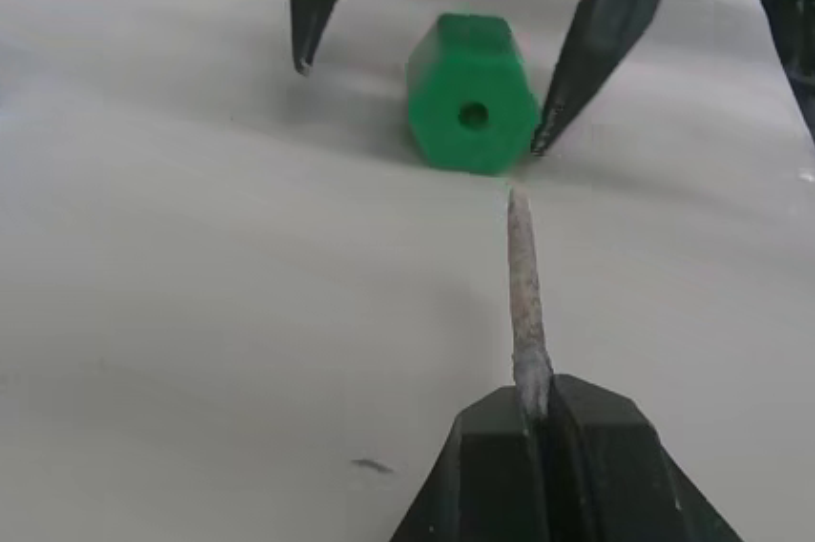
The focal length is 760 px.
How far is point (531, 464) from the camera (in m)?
0.072
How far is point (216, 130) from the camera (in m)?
0.178
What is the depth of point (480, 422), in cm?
7.9
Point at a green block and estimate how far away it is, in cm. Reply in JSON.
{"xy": [470, 94], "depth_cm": 16.7}
